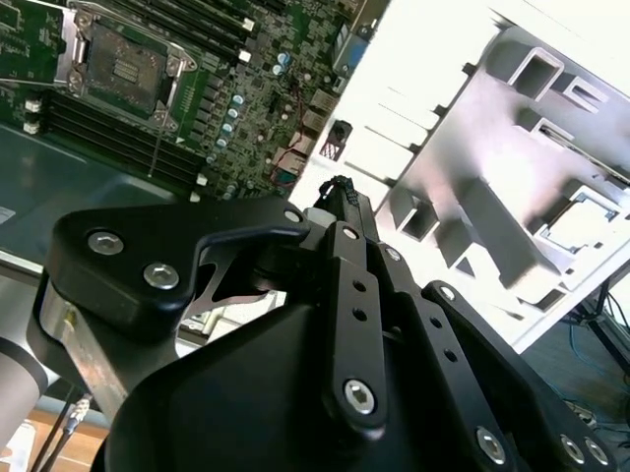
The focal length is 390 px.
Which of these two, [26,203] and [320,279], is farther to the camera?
[26,203]

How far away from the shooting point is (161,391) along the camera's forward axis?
5.9 centimetres

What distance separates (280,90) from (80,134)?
7.23 inches

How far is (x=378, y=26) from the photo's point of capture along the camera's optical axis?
0.161 metres

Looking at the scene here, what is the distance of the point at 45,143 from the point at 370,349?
380 millimetres

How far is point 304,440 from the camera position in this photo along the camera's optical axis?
0.205 ft

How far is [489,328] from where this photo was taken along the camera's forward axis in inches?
4.37

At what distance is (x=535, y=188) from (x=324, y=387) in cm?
38.0

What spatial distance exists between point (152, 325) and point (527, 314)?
49.2 centimetres

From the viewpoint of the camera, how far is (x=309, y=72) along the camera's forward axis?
31.0 centimetres

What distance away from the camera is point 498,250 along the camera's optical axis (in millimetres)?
296

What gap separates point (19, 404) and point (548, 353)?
1863 millimetres

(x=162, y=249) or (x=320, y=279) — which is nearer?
(x=162, y=249)

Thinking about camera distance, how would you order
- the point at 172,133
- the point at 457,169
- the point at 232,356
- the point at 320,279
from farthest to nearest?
the point at 457,169 > the point at 172,133 > the point at 320,279 > the point at 232,356

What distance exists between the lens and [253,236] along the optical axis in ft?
0.340

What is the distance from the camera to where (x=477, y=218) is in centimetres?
34.4

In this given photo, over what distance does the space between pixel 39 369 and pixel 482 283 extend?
490 mm

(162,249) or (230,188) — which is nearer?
(162,249)

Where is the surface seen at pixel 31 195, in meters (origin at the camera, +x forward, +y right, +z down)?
(0.291, -0.213, -0.028)

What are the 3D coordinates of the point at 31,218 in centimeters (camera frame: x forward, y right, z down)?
(27.3, -20.0, -1.0)

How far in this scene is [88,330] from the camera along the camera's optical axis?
2.87 inches

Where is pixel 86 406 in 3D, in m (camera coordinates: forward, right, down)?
(0.522, -0.308, 0.235)

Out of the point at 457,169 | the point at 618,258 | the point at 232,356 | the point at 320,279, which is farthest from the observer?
the point at 618,258
